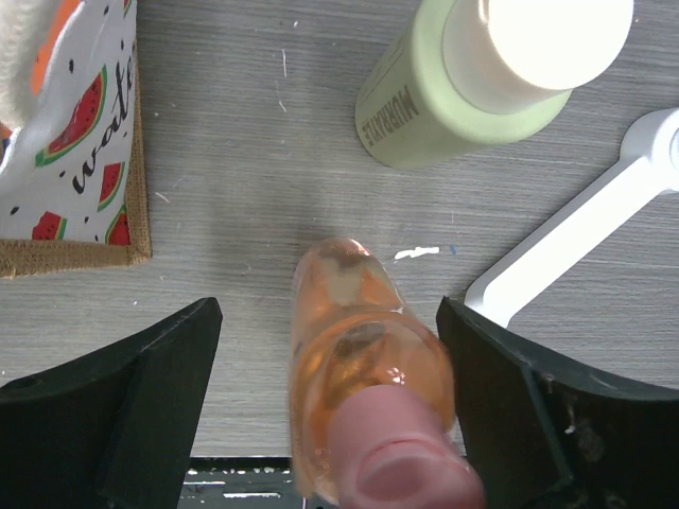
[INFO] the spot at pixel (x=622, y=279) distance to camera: 309 millimetres
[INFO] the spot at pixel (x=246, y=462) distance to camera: 289 millimetres
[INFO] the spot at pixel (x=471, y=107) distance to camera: 152 millimetres
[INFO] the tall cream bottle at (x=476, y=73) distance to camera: 136 millimetres
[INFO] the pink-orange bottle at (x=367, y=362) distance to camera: 96 millimetres
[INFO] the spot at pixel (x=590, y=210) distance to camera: 277 millimetres
